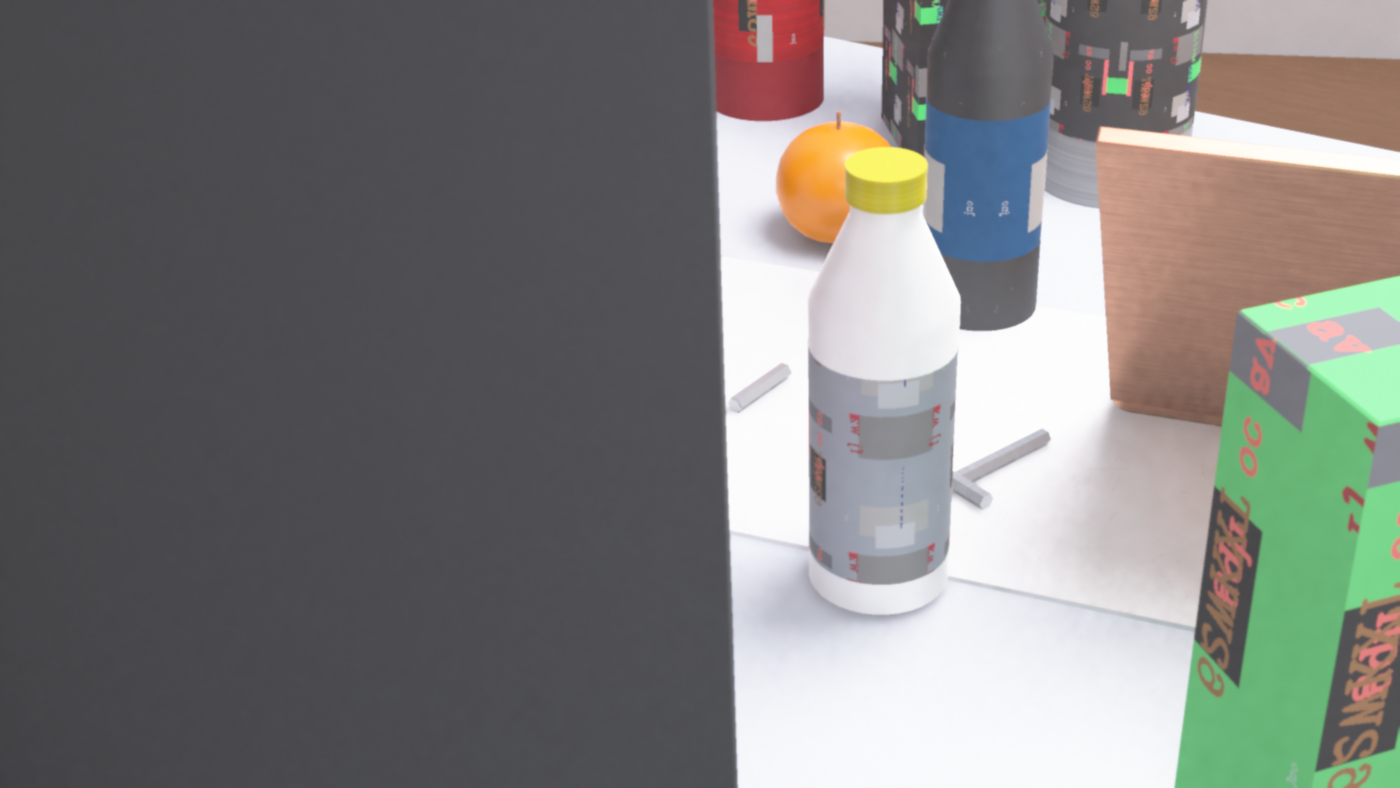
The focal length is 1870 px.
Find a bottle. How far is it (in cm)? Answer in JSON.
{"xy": [882, 396], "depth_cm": 70.1}
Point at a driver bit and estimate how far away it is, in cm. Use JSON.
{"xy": [759, 387], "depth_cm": 89.6}
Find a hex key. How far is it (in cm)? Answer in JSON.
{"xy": [993, 465], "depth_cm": 83.5}
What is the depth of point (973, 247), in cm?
92.3
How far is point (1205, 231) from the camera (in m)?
0.72
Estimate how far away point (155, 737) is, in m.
0.50
